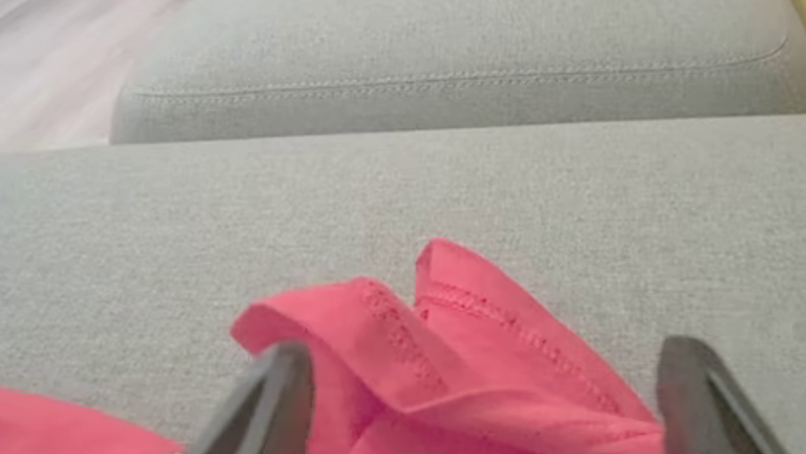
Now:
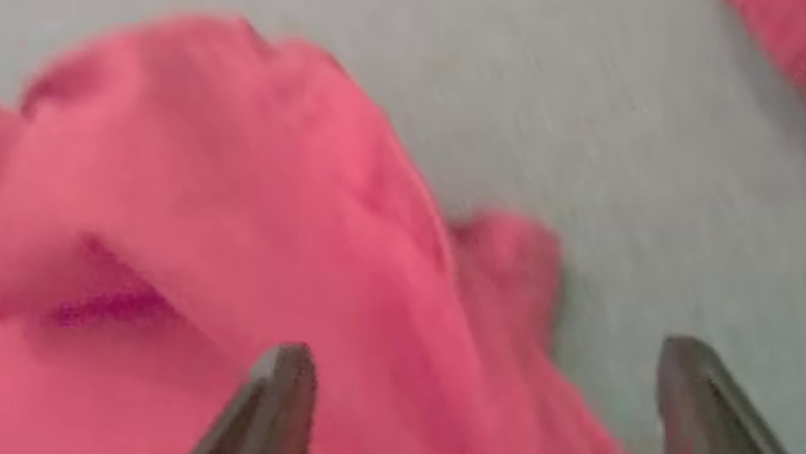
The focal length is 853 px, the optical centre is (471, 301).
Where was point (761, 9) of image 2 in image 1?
out of view
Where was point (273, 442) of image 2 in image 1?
on the gripper
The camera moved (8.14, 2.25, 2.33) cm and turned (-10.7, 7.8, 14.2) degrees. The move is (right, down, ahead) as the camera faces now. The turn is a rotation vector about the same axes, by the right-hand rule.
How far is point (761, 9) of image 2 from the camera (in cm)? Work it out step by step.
Same point in image 1: out of view, so can't triangulate
Depth by eye: about 20.4 cm
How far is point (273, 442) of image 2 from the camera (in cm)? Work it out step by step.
Same point in image 1: it moves with the camera, so can't triangulate
Depth by eye: about 9.3 cm
